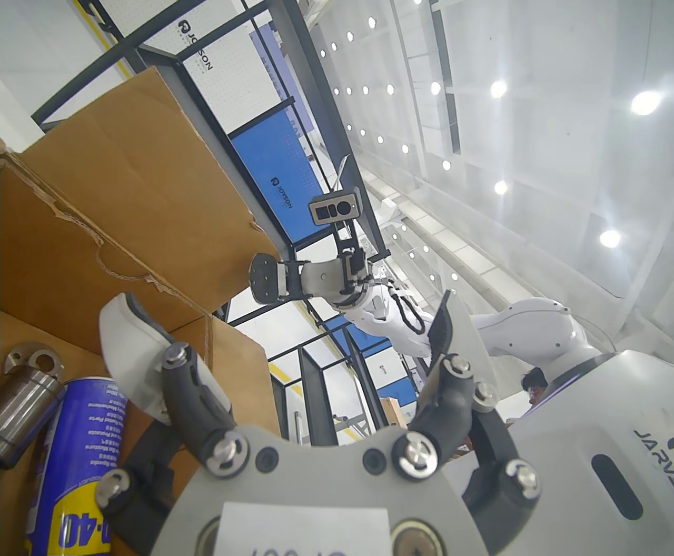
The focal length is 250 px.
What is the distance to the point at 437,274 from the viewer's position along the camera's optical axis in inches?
234.34

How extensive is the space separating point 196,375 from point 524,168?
17.985 feet

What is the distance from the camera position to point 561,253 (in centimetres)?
412.0

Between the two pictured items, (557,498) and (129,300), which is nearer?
(129,300)

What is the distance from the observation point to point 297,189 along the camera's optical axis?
2871mm

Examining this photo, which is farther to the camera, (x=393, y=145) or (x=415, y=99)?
(x=393, y=145)

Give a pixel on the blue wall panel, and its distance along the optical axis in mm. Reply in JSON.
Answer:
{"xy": [275, 162], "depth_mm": 2652}

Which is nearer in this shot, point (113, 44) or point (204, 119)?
point (204, 119)

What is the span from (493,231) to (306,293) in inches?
223.92

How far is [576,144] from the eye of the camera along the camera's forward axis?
3131mm

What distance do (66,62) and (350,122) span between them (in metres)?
5.594

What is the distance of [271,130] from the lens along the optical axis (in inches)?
96.78

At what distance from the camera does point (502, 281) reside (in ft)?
15.573

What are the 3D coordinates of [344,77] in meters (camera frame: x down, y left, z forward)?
(-4.306, -0.472, 5.108)

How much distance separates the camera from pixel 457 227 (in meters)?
5.441

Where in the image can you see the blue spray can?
(80, 463)

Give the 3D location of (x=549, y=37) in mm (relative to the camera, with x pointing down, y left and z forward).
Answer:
(-2966, -2759, 2635)

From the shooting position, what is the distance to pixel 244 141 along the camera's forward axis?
2.487 meters

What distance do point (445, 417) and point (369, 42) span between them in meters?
6.544
